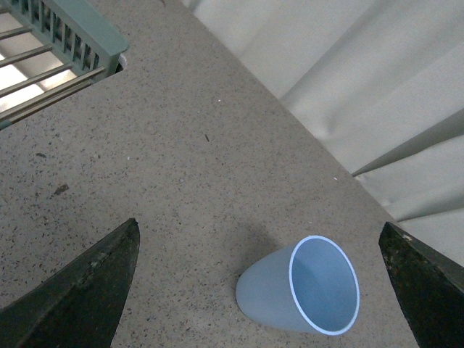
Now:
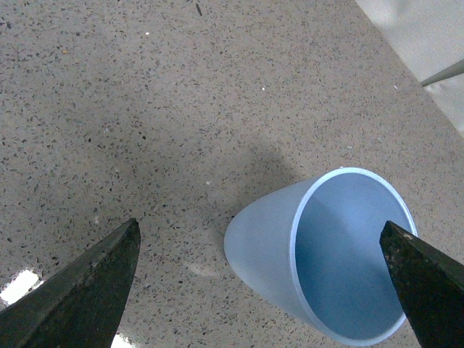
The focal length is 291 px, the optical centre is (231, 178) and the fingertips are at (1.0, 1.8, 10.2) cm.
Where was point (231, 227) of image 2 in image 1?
[240, 282]
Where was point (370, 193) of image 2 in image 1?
[329, 253]
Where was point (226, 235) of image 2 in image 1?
[237, 288]
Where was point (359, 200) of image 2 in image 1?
[322, 259]
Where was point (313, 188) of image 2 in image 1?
[295, 249]
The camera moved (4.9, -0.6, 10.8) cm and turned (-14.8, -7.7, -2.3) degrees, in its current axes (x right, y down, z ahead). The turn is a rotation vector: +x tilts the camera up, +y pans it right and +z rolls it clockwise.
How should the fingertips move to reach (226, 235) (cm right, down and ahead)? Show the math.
Match in image 1: (237, 288)
Lens distortion: small
With the camera's turn undone = (237, 288) rotated by (14.8, 7.7, 2.3) degrees = (272, 210)
Disparity in x = 272 - 226 = 46 px
Pixels from centre = 272 - 231 = 41 px
Depth = (focal length * move right - pixels from centre * move ahead) / disparity = (291 * 4.9 - 41 * 10.8) / 46 = (1425.9 - 442.8) / 46 = 983.1 / 46 = 21.4 cm
Right of the camera = (x - centre x) * depth / focal length = (226 - 231) * 21.4 / 291 = -0.4 cm
Down from the camera = (y - centre y) * depth / focal length = (235 - 178) * 21.4 / 291 = 4.2 cm
Offset = (right, down, depth) - fingertips = (-0.4, 4.2, 21.4) - (1.0, 1.8, 10.2) = (-1.4, 2.4, 11.2) cm
Would the fingertips close on that exact spot? no
